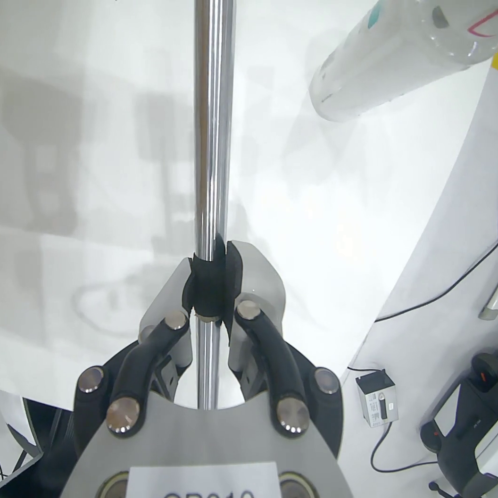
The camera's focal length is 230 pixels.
If I'm looking through this camera, how far away is the white plastic-wrapped tube @ x=395, y=57? A rough figure will do. Reply in plain English.
It's roughly 75 mm from the lens.

Estimate the true distance between the long chrome rod @ x=211, y=140 and the white plastic-wrapped tube @ x=395, y=57. A rough figure will do. Reply in plain English.
I'd say 76 mm.

What does the small adapter @ x=377, y=406 measure across? A rough figure will do. Reply in plain English.
The small adapter @ x=377, y=406: about 139 mm.

